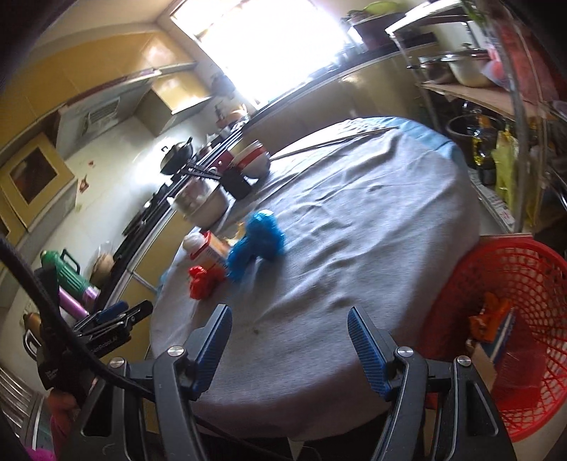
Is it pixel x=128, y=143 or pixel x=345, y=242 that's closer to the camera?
pixel x=345, y=242

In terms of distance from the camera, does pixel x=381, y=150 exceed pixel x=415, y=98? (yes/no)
No

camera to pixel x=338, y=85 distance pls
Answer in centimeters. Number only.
117.1

